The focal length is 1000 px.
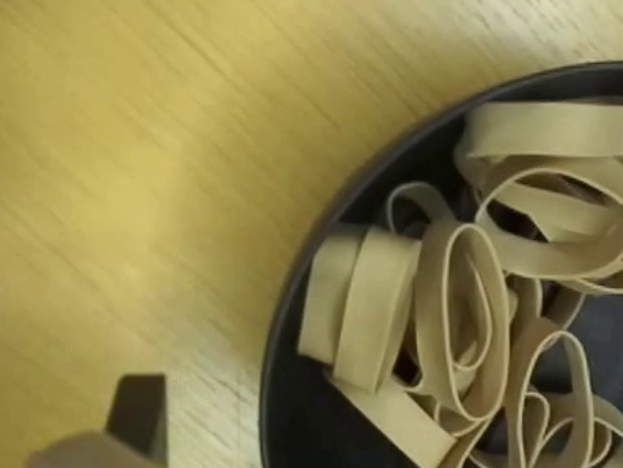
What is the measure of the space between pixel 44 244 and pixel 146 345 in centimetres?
4.4

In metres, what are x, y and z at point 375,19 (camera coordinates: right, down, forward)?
(0.018, -0.061, 0.290)

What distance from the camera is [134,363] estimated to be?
1.002 ft

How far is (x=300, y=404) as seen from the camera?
0.280m

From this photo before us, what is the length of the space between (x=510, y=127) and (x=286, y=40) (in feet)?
0.231

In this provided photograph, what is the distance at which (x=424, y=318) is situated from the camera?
0.281 meters

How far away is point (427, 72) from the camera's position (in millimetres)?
296

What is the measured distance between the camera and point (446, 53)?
0.295 meters

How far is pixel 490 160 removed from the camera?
0.897 ft

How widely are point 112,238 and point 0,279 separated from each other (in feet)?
0.116

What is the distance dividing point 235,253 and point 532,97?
3.93 inches

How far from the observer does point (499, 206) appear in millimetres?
293

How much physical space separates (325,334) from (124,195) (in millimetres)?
72

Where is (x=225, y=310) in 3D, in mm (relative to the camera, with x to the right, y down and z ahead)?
(-27, 24, 306)

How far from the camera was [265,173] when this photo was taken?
11.68 inches

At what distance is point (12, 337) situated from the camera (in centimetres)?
29.7

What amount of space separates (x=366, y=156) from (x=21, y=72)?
0.336 ft

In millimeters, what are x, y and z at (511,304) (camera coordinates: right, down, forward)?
(59, 21, 298)
